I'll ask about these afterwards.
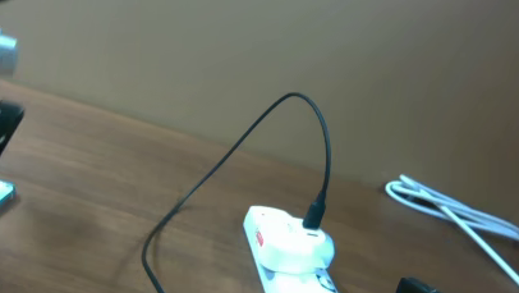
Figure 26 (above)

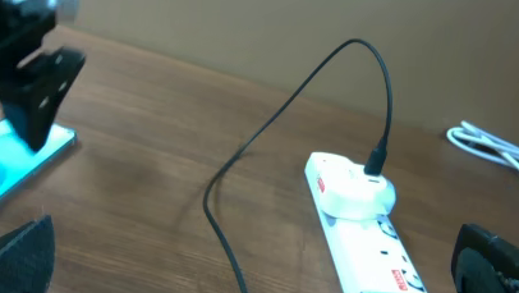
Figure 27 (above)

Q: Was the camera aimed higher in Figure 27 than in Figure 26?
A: no
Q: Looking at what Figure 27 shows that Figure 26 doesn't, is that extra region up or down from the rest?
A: down
